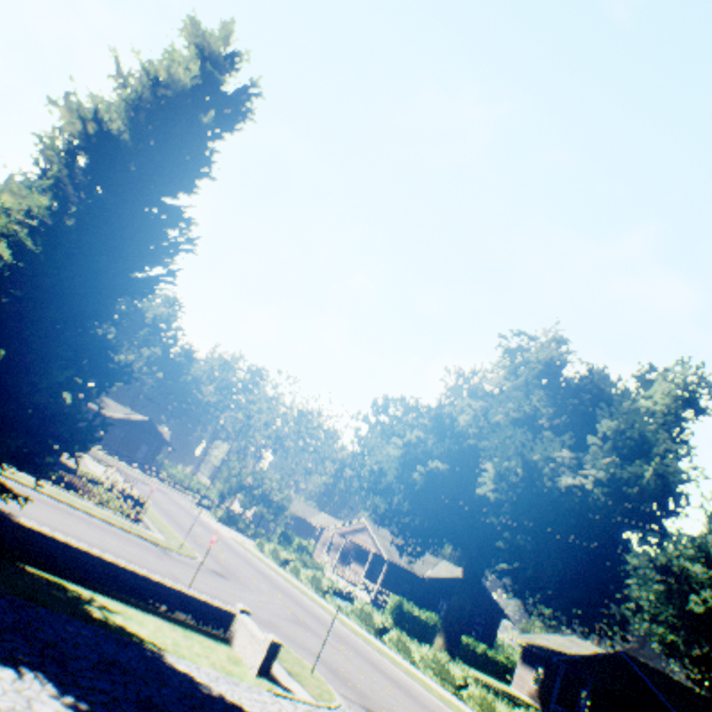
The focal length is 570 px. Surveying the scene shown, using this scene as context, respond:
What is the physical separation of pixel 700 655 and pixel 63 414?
61150 millimetres

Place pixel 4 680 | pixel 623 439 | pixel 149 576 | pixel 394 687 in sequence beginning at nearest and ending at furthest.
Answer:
pixel 4 680 < pixel 149 576 < pixel 394 687 < pixel 623 439

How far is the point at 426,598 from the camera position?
55496 millimetres

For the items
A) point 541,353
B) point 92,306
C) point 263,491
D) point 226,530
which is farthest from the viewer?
point 263,491

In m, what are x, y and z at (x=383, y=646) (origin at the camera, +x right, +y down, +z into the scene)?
(1.61, 16.24, 35.68)

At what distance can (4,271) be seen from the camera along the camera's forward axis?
545 inches

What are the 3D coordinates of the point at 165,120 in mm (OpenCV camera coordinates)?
(-5486, -6810, 15685)

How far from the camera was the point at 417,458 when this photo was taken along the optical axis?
1504 inches

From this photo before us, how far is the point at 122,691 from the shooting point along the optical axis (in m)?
11.9

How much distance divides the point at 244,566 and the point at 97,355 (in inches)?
1083

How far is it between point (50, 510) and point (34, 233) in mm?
14119

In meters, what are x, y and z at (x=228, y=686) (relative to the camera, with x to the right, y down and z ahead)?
(-3.09, 7.81, 15.30)

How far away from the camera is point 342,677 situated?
2280 cm

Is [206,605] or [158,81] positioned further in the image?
[206,605]

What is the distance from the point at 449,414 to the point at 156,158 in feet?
93.3

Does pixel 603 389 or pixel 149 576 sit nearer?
pixel 149 576

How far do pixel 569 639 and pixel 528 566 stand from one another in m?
23.1

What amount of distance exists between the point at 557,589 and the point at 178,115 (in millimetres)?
33323

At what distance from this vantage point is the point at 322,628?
103 ft

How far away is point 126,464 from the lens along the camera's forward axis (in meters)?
81.1

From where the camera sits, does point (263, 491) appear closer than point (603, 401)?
No

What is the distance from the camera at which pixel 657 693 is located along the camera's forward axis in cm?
3492

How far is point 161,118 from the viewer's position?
15.4 m
